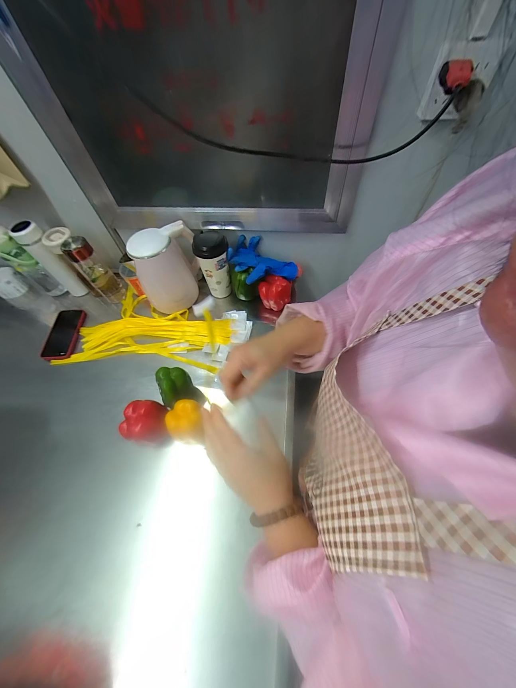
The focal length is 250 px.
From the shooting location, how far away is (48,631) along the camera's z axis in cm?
41.8

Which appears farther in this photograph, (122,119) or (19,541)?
(122,119)

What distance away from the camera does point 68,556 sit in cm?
46.8

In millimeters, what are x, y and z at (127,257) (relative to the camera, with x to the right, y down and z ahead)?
(-313, -207, 596)

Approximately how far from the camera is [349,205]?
552mm

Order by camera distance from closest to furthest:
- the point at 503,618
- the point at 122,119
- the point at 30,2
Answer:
1. the point at 503,618
2. the point at 30,2
3. the point at 122,119

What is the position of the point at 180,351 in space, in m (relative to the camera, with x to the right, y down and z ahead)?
(-0.210, 0.020, 0.668)

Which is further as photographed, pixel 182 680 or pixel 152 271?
pixel 152 271

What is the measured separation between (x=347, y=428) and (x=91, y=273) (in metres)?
0.775

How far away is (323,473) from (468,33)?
2.019ft

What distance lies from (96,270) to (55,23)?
458 millimetres

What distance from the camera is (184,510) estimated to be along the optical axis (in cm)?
49.3

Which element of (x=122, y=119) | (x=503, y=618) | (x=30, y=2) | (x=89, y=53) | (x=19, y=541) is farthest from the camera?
(x=122, y=119)

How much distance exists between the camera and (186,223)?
64.7 cm

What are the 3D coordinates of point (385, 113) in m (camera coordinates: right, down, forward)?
(0.218, -0.395, 0.425)

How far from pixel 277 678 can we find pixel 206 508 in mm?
254

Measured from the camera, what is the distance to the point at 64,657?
0.403 metres

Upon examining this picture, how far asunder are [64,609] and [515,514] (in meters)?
0.673

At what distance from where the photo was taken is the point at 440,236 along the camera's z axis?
0.683 ft

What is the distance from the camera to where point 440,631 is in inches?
5.14

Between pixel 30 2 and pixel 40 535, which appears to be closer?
pixel 30 2

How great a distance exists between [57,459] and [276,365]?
537 millimetres

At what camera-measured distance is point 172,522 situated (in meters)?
0.487
